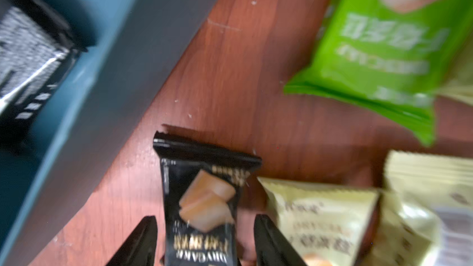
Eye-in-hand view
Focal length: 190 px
After a horizontal flip of the picture, which one should I tell a viewer is the rightmost, the green packet at (383, 51) or the black packet at (200, 211)?
The black packet.
Knock the green packet at (383, 51) into the black packet at (200, 211): which way does the black packet at (200, 211) go on camera, left or right?
Left.
